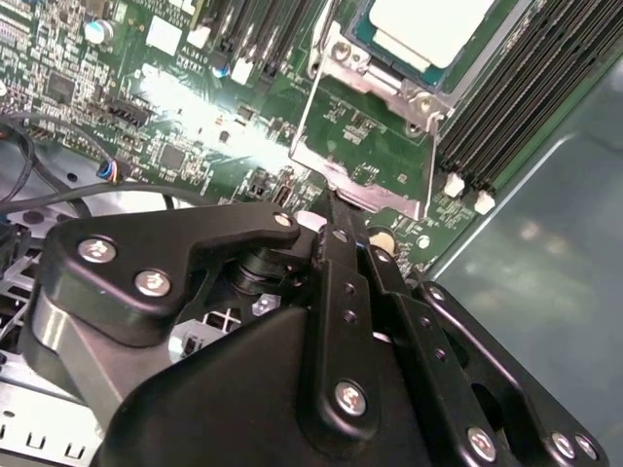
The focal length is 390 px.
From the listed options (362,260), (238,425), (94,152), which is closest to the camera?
(238,425)

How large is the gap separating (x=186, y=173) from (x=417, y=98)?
4.87 inches

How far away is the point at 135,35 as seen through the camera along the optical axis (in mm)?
171

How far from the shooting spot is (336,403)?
60mm

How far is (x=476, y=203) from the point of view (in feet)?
0.652

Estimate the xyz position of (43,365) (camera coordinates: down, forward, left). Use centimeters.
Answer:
(2.6, 7.5, 5.2)

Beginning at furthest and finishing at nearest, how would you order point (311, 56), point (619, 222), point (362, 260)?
point (311, 56), point (619, 222), point (362, 260)

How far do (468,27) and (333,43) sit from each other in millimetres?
58

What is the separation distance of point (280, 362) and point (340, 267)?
3.5 cm

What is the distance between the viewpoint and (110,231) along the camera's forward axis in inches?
2.95

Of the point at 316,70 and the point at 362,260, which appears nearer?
the point at 362,260

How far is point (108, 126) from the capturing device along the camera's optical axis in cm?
19.3

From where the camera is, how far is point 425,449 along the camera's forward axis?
2.70 inches

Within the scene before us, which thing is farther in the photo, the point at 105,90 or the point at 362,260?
the point at 105,90

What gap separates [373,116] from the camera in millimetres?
191

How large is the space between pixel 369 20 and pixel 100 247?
0.146m

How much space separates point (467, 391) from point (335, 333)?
3.0 centimetres

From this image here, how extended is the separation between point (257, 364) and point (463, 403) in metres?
0.040

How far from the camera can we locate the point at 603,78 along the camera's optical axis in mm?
181

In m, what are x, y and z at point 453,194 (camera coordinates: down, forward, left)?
(-0.019, 0.193, -0.072)

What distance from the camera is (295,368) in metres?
0.072

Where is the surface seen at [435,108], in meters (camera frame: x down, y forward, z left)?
(-0.059, 0.185, -0.061)

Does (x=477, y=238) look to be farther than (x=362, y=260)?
Yes
